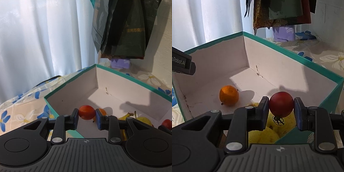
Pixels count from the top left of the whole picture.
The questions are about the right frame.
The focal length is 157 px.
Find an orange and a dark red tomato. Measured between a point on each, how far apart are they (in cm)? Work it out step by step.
Orange: pixel (228, 95), depth ≈ 29.6 cm
Dark red tomato: pixel (281, 103), depth ≈ 13.3 cm
Difference across the image ≈ 10.7 cm
Depth difference = 29.6 - 13.3 = 16.3 cm
Straight-line distance = √(difference across the image² + depth difference²) = √(10.7² + 16.3²) = 19.5 cm
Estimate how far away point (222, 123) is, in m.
0.08
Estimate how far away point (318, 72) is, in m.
0.25
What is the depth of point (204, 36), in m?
0.54
